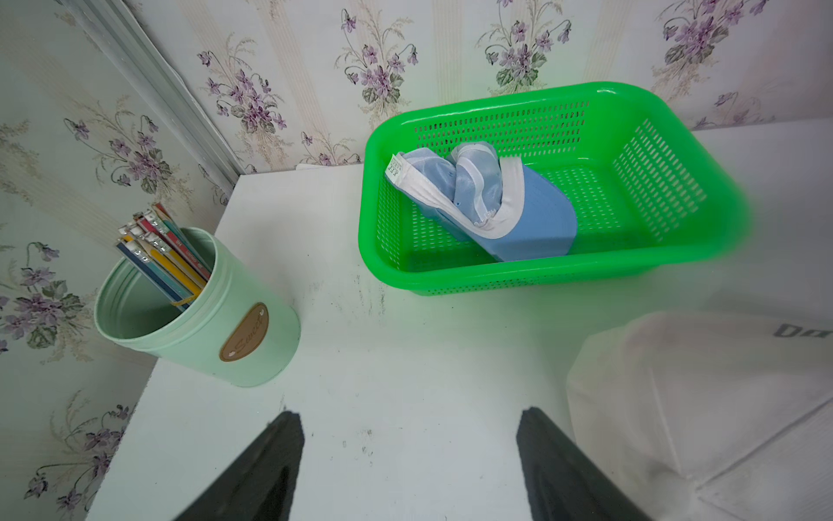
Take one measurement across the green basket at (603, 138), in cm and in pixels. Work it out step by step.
Physical size ≈ 37.3 cm
Edges: (361, 207), (719, 166)
Size in pixels = √((719 - 361)² + (207 - 166)²) = 360 px
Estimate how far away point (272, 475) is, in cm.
7.7
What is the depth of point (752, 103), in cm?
45.8
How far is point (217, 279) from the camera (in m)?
0.24
